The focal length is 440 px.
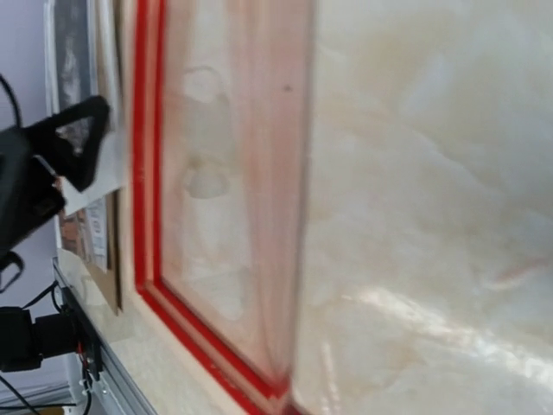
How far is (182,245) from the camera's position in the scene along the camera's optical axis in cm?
29.7

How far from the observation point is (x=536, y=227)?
112 millimetres

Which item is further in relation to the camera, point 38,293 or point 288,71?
point 38,293

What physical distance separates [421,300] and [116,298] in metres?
0.360

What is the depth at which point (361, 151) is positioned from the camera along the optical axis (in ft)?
0.529

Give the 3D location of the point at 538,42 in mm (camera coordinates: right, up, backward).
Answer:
(72, 44, -104)

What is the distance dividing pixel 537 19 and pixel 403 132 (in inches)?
2.21

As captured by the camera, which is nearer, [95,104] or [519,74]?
[519,74]

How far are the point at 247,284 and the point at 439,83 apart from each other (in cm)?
14.8

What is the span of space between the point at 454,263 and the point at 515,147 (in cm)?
4.2

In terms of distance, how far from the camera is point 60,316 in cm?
61.1

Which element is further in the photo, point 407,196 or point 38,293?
point 38,293

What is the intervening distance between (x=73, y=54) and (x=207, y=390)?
16.42 inches

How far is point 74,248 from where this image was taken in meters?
0.577

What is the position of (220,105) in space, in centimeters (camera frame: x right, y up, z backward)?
(-2.8, 5.5, -23.6)

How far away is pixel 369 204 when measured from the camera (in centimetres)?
16.2

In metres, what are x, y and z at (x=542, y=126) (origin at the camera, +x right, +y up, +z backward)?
(0.073, 0.022, -0.107)

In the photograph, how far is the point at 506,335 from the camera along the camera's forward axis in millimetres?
123

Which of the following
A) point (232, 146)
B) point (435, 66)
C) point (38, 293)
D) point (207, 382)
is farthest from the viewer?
point (38, 293)

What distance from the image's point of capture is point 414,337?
0.498ft

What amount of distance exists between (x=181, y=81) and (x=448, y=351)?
0.217 meters

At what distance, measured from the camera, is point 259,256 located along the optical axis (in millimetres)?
224

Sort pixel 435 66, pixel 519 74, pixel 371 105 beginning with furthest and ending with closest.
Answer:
pixel 371 105
pixel 435 66
pixel 519 74
